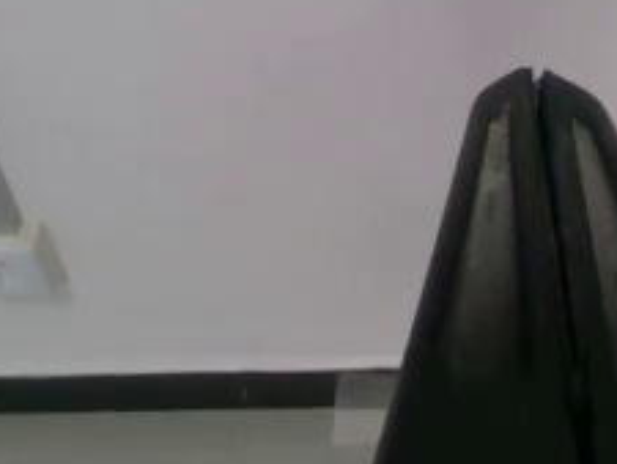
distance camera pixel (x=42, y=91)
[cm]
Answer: about 81.7 centimeters
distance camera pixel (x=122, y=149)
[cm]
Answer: about 86.2 centimeters
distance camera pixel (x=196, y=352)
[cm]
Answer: about 110.5 centimeters
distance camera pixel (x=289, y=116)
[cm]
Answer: about 81.4 centimeters
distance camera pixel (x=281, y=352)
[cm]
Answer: about 109.6 centimeters
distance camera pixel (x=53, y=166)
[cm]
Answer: about 88.4 centimeters
